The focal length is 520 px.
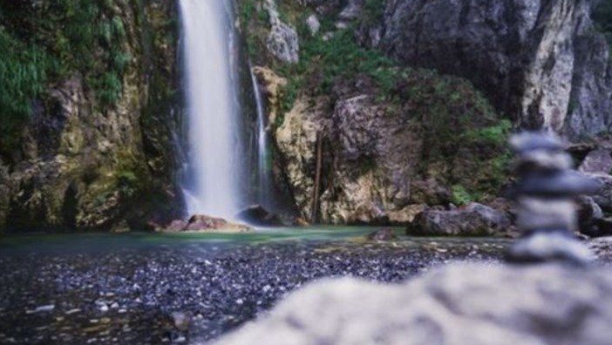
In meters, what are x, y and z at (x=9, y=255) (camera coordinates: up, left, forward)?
(-1.16, 4.15, 7.26)

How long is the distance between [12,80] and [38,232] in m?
3.25

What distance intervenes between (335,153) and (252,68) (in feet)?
14.9

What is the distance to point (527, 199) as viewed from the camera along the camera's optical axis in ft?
3.82

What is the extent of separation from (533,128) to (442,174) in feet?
17.1

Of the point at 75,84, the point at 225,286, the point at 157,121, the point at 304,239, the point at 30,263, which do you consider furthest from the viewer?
the point at 157,121

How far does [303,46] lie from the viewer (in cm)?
2271

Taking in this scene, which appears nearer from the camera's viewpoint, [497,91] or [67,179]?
[67,179]

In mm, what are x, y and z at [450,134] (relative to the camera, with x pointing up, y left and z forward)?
(1317, -5009, 18278)

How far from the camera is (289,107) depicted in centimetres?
1955

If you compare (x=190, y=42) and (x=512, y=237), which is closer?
(x=512, y=237)

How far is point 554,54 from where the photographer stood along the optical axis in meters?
21.0

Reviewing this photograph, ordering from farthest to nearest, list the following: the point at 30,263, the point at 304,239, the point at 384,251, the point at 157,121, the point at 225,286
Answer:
the point at 157,121 > the point at 304,239 > the point at 384,251 > the point at 30,263 > the point at 225,286

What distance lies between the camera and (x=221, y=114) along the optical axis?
1752 cm

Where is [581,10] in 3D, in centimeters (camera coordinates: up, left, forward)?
(694, -1174, 2254)

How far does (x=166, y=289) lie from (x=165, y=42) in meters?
12.6

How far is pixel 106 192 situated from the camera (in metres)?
12.7

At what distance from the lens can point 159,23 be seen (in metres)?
16.1

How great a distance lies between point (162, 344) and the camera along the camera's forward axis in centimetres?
322

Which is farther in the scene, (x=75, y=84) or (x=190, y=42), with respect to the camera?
(x=190, y=42)

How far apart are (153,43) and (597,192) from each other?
13.5m

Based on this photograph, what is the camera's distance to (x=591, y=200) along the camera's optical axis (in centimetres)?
1224

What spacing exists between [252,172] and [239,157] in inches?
29.2
